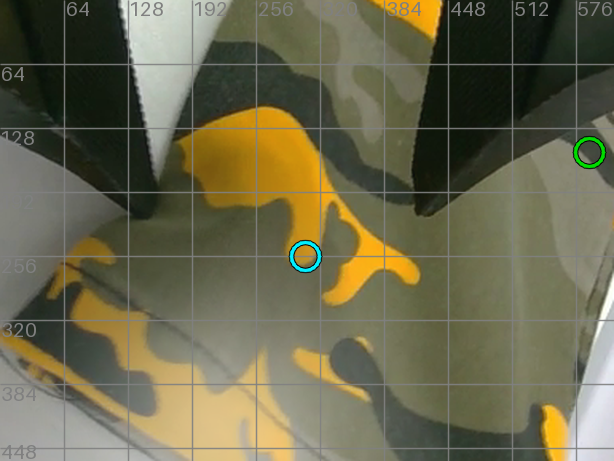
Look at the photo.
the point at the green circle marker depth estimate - 27.1 cm
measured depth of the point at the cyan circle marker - 16.5 cm
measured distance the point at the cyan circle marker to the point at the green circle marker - 16.4 cm
